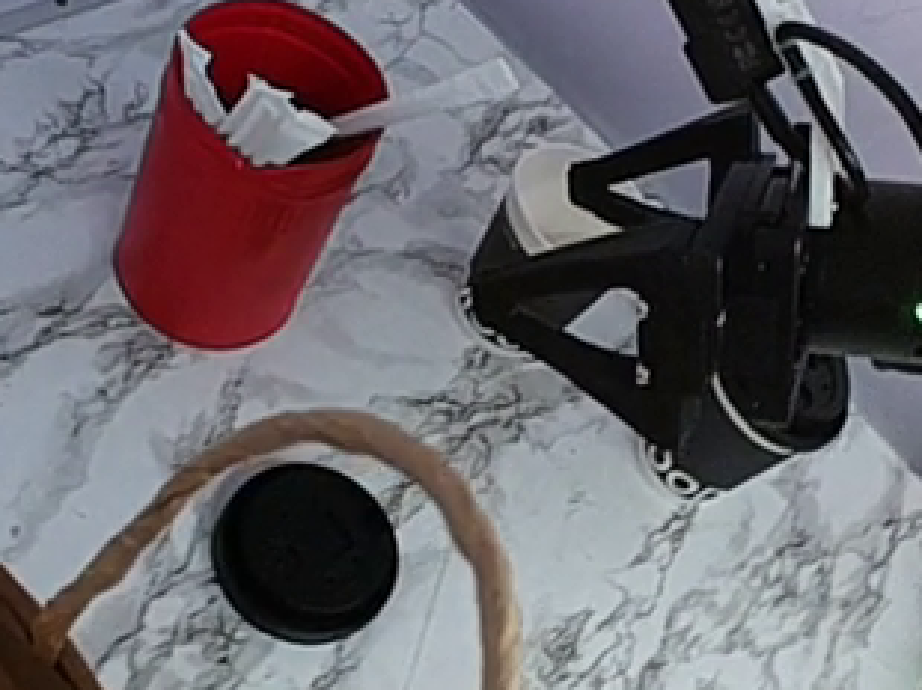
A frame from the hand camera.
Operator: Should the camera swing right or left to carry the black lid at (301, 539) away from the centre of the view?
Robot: right
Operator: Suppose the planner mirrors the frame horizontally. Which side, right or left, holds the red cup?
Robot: right
